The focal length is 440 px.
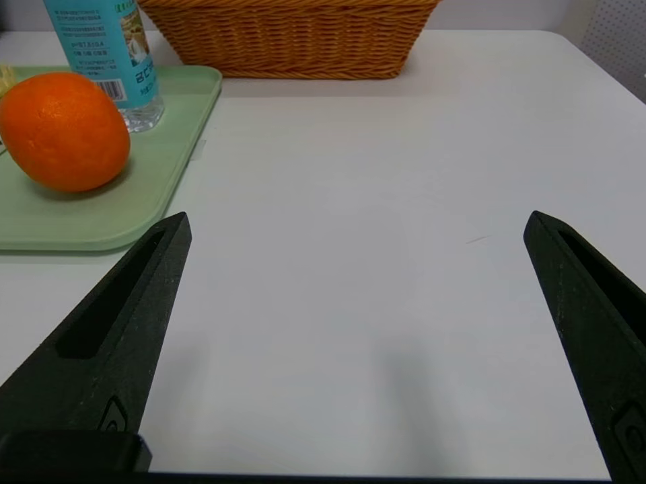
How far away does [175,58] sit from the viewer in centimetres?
50.4

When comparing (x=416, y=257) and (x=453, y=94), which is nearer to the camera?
(x=416, y=257)

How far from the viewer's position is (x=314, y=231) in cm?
27.6

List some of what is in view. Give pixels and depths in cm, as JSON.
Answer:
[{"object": "tray", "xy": [167, 134], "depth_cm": 36.6}, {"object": "orange", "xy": [62, 131], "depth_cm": 25.9}]

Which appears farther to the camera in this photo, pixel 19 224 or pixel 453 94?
pixel 453 94

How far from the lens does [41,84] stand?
0.865 feet

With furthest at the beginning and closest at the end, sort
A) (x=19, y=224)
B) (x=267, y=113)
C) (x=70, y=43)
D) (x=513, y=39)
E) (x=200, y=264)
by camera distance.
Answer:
(x=513, y=39) > (x=267, y=113) > (x=70, y=43) > (x=19, y=224) > (x=200, y=264)

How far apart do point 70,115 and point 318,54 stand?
0.252 metres

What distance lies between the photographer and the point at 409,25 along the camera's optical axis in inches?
15.79

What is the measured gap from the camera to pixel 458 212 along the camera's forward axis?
0.292m

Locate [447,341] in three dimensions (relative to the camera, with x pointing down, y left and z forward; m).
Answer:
(0.049, -0.061, 0.213)

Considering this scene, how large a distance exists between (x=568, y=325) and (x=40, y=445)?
0.357 ft

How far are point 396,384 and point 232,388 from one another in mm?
73

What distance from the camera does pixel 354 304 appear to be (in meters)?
0.231

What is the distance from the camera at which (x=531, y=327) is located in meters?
0.220

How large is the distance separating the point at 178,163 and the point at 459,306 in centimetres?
22.0

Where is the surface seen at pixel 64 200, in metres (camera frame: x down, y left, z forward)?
(-0.028, 0.178, 0.298)

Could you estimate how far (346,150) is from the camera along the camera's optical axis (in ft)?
1.159
